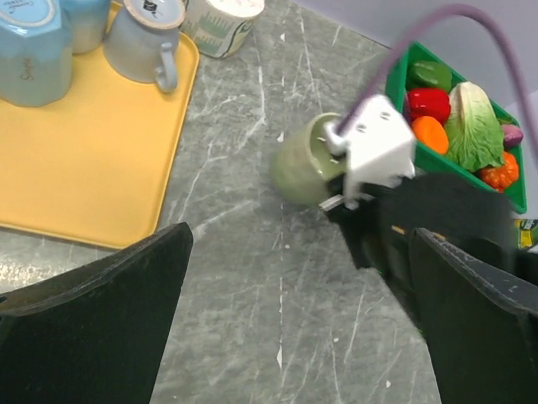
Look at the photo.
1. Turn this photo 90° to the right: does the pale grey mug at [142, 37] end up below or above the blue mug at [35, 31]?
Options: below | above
below
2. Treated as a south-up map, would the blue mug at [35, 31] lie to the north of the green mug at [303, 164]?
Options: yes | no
no
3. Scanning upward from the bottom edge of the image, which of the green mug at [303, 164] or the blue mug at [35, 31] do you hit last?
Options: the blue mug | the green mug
the blue mug
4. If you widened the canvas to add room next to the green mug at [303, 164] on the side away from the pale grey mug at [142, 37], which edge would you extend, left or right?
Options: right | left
right
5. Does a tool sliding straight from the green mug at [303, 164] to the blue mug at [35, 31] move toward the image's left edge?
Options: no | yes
yes
